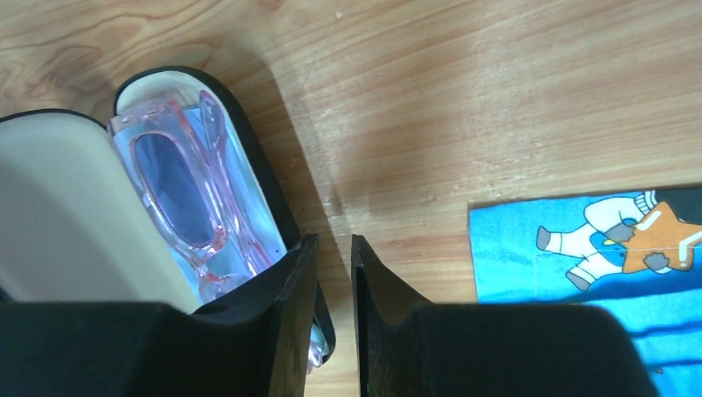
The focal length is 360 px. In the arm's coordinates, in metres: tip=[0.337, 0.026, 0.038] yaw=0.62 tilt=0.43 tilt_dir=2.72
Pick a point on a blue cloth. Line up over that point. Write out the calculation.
Blue cloth: pixel (649, 298)
Spot straight below the gripper: (344, 220)
Gap right in the picture: about 0.127 m
Gap up in the picture: about -0.016 m
Picture right, in the arm's axes = (cos(yaw), sin(yaw)) = (cos(0.62), sin(0.62)) = (0.814, 0.581)
Picture up, in the arm's axes = (-sin(yaw), cos(yaw)) = (-0.581, 0.814)
Move = gap right * picture right + gap up * picture up = 0.127 * (0.814, 0.581) + (-0.016) * (-0.581, 0.814) = (0.113, 0.061) m
Goal = tip + move = (0.337, 0.026) + (0.113, 0.061) = (0.450, 0.087) m
Length of the move = sqrt(0.113^2 + 0.061^2) = 0.128 m
Lined up already (within 0.02 m)? 0.128 >= 0.02, so no
